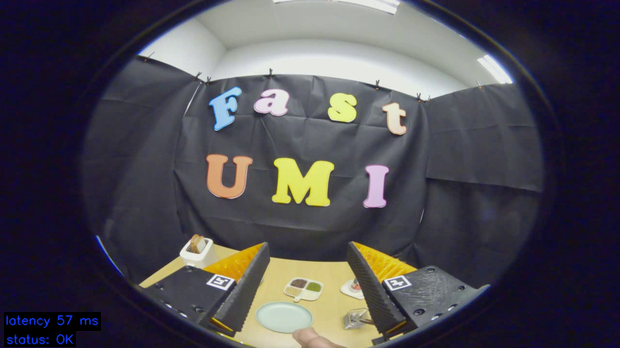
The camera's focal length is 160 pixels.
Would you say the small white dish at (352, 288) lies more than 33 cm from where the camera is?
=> yes
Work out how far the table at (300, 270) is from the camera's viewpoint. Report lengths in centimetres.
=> 67.8 cm
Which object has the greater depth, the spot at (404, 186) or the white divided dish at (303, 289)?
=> the spot at (404, 186)
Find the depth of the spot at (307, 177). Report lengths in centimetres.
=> 89.2 cm
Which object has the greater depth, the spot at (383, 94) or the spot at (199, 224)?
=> the spot at (383, 94)
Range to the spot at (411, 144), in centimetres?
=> 90.1 cm
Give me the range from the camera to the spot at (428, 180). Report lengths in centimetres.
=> 85.8 cm
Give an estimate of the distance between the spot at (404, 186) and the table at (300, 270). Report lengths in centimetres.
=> 85.9 cm
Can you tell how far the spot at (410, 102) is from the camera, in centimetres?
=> 90.1 cm
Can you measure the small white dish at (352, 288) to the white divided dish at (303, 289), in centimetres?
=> 21.5 cm
